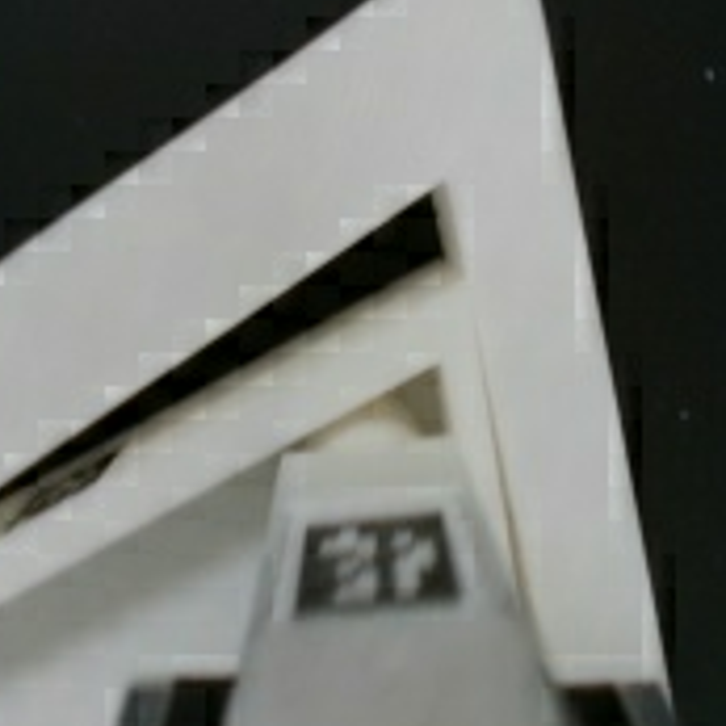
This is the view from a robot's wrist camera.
(1) How far is pixel column 363, row 161 from where the picture was taken? No need to be exact. Say it as you would aloud.
Solution: one hundred seventeen millimetres
(2) How far is pixel column 400, row 190 from where the picture was taken? No need to be exact. Say it as you would aloud.
Solution: one hundred eighteen millimetres
(3) How far is pixel column 639, row 73 from where the picture was taken? No need to be exact. Say it as you would aloud.
Solution: one hundred forty-two millimetres
(4) How far is pixel column 300, row 90 from where the picture was taken? No need to be exact. Say it as you would aloud.
Solution: one hundred sixteen millimetres
(5) How far is pixel column 69, row 39 from where the picture was taken? No need to be exact. Say it as you would aloud.
Solution: one hundred thirty-eight millimetres
(6) How far is pixel column 421, row 371 from where the picture was taken? No need to be exact. Say it as you would aloud.
Solution: one hundred nineteen millimetres
(7) What's the spatial distance between pixel column 69, row 39 and pixel column 400, row 190? No need to be exact. Say it as you would aloud.
Solution: seventy-four millimetres
